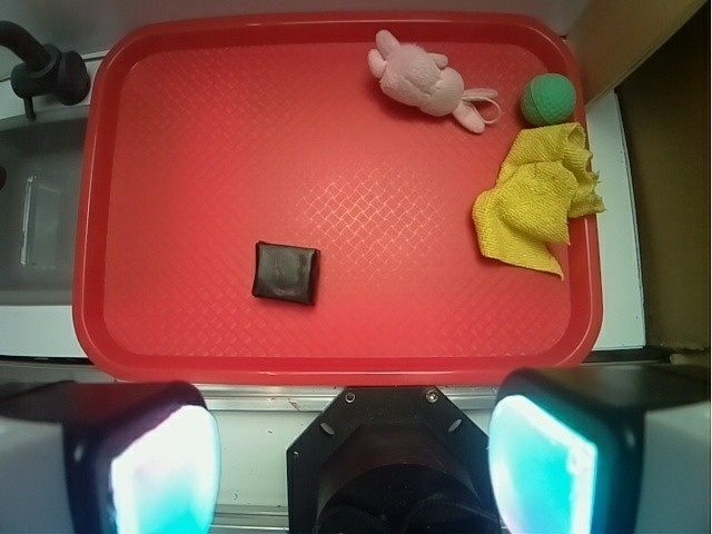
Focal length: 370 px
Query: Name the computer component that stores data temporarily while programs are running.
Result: RAM (random-access memory)
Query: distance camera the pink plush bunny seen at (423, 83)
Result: 271 millimeters
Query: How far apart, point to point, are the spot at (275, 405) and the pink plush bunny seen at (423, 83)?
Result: 275 millimeters
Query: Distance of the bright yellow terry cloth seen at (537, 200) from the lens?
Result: 265 millimeters
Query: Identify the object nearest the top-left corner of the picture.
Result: It looks like a dark faucet beside a grey sink.
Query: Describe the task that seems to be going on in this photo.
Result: A robot gripper seems to be positioned to pick up or sort the small items on a tray.
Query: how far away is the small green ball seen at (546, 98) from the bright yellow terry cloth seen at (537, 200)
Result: 80 millimeters
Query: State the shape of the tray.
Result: The tray is a rectangle with rounded corners.
